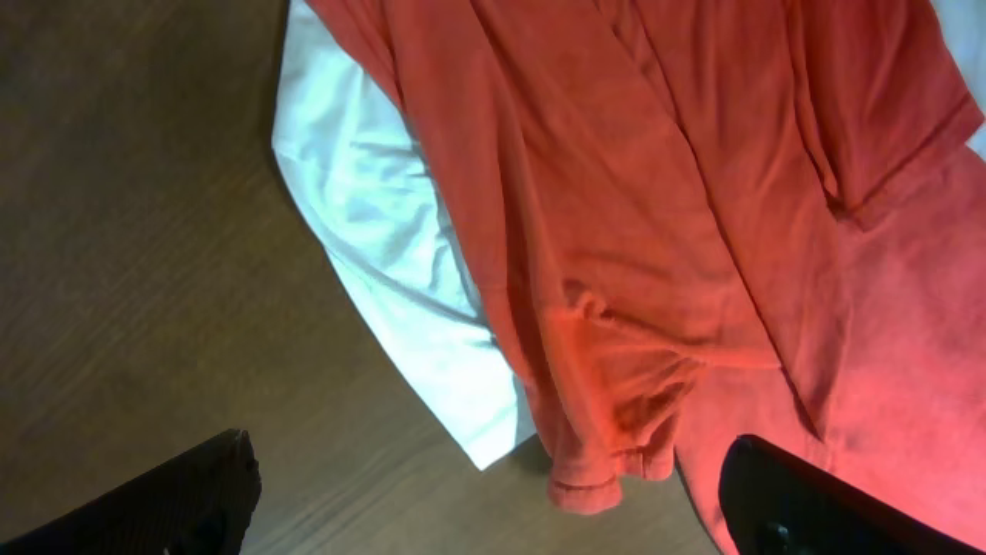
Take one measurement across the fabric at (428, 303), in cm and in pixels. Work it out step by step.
Actual size ≈ 25.2 cm
Edges: (285, 46), (509, 449)
Size in the image = √((509 - 285)² + (449 - 46)²) = 461 px
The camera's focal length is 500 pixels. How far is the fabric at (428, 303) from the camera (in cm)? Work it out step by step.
Distance from the camera = focal length × actual size / size in the image = 500 × 25.2 / 461 = 27.3 cm
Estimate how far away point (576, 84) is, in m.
0.246
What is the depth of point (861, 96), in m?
0.242
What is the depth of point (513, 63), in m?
0.242
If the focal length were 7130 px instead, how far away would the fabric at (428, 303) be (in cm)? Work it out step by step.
Distance from the camera = focal length × actual size / size in the image = 7130 × 25.2 / 461 = 389.8 cm
